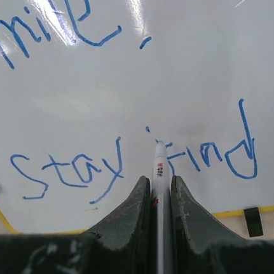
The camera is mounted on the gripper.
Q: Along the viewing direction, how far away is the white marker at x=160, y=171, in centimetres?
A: around 15.1 cm
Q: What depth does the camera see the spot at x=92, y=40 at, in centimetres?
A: around 20.1 cm
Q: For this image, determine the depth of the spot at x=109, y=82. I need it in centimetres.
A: around 21.3 cm
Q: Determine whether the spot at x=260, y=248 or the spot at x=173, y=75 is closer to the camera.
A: the spot at x=260, y=248
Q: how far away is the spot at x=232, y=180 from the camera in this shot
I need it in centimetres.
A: around 22.9 cm
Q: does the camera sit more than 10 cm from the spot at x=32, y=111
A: yes
